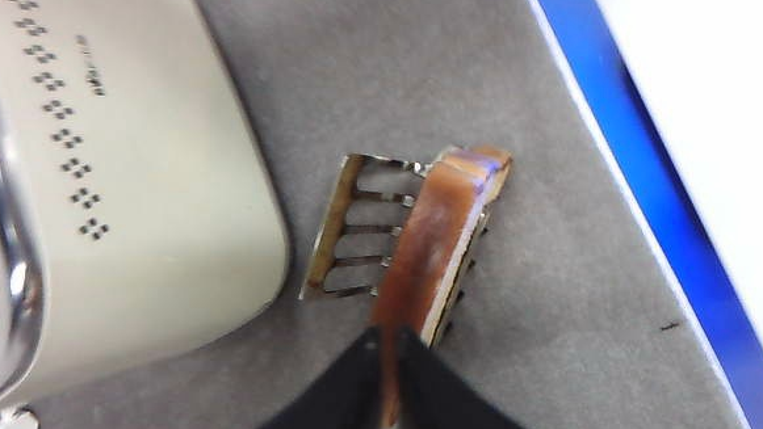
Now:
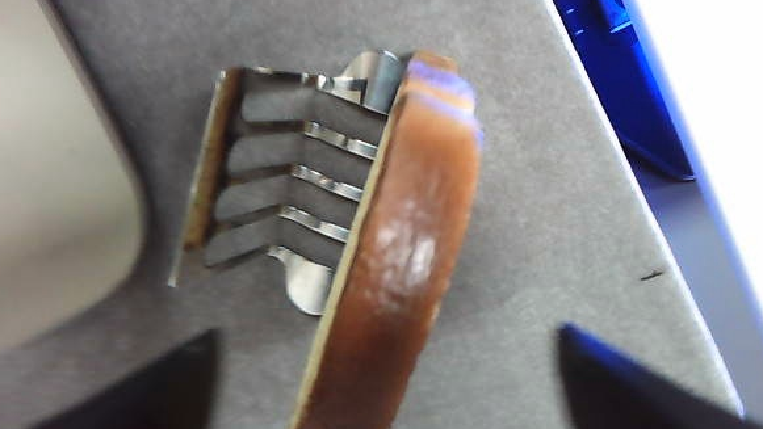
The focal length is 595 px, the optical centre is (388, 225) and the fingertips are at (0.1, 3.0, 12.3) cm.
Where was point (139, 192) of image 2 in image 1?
[287, 242]
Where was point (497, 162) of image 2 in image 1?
[543, 229]
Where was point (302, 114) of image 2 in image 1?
[402, 190]
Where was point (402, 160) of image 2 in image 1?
[424, 197]
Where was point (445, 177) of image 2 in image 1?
[453, 209]
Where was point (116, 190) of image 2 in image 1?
[270, 238]
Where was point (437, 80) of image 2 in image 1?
[468, 158]
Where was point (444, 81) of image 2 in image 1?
[475, 159]
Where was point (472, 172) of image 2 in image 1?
[471, 208]
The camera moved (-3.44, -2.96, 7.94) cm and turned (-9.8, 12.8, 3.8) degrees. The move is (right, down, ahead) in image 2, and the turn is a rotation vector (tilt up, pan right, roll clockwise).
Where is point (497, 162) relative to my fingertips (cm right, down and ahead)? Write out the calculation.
Same point in image 1: (543, 229)
Lens distortion: small
Corrected for the turn = (543, 229) rotated by (9.8, -12.8, -3.8) degrees = (404, 122)
Disparity in x = 404 − 497 = -93 px
Pixels from centre = 404 − 388 = 16 px
Depth = (focal length × move right − pixels from centre × move ahead) ÷ disparity = (595 × (-3.44) − 16 × 7.94) ÷ (-93) = (-2046.8 − 127.04) ÷ (-93) = -2173.84 ÷ (-93) = 23.4 cm
Right of the camera = (x − centre x) × depth ÷ focal length = (497 − 388) × 23.4 ÷ 595 = 4.3 cm
Down from the camera = (y − centre y) × depth ÷ focal length = (162 − 225) × 23.4 ÷ 595 = -2.5 cm
From the fingertips = (right, down, depth) − fingertips = (4.3, -2.5, 23.4) − (0.1, 3.0, 12.3) = (4.2, -5.5, 11.1) cm
Between the fingers? no
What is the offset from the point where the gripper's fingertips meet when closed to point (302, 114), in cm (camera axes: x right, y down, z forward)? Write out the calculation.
Same point in image 1: (402, 190)
Lens distortion: small
Corrected for the turn = (402, 190) rotated by (9.8, -12.8, -3.8) degrees = (260, 87)
Disparity in x = 260 − 302 = -42 px
Pixels from centre = 260 − 388 = -128 px
Depth = (focal length × move right − pixels from centre × move ahead) ÷ disparity = (595 × (-3.44) − (-128) × 7.94) ÷ (-42) = (-2046.8 − (-1016.32)) ÷ (-42) = -1030.48 ÷ (-42) = 24.5 cm
Right of the camera = (x − centre x) × depth ÷ focal length = (302 − 388) × 24.5 ÷ 595 = -3.5 cm
Down from the camera = (y − centre y) × depth ÷ focal length = (114 − 225) × 24.5 ÷ 595 = -4.6 cm
From the fingertips = (right, down, depth) − fingertips = (-3.5, -4.6, 24.5) − (0.1, 3.0, 12.3) = (-3.6, -7.6, 12.2) cm
Between the fingers? no
